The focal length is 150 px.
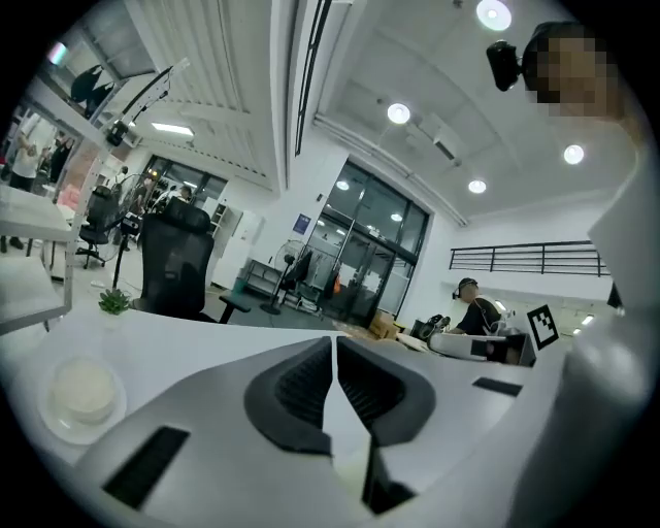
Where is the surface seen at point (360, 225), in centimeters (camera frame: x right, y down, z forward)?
(83.0, -103.0, 418.3)

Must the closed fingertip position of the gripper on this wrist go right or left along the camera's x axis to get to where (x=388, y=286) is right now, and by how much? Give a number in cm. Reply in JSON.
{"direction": "right", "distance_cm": 173.8}

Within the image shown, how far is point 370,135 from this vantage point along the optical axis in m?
3.727

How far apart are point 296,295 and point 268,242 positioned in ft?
4.575

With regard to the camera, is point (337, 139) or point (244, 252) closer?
point (244, 252)

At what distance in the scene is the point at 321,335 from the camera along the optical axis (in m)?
0.735

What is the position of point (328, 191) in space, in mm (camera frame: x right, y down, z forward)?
(-47, -1817, 3752)

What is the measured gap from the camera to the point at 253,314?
2.268 meters

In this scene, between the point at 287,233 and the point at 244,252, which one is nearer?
the point at 244,252

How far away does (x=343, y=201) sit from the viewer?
4.119 meters

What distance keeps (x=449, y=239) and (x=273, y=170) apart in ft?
18.914

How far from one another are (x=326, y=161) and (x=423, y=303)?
506.5 centimetres

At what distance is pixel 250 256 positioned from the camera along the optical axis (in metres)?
3.166

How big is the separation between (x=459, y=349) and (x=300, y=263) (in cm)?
331.1

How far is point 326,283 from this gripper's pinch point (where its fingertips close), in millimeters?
3834

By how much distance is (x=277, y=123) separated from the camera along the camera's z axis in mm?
1443

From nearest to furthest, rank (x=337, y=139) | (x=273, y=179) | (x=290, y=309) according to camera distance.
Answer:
(x=273, y=179) < (x=290, y=309) < (x=337, y=139)

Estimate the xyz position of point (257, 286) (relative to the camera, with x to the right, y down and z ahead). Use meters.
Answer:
(-1.608, 0.522, 3.225)

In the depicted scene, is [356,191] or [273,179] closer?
[273,179]

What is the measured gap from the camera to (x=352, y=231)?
13.715 ft

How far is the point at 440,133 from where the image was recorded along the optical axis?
2.471 metres

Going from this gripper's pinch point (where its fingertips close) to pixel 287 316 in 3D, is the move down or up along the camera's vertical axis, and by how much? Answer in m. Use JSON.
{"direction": "down", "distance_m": 0.971}

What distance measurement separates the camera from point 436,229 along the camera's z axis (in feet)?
15.060

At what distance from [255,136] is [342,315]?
4.328m

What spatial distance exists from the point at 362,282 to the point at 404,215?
2.644 metres

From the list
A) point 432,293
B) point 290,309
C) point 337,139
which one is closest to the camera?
point 290,309

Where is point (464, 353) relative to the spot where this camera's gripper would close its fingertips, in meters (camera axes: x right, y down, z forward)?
(0.154, 0.056, 0.027)
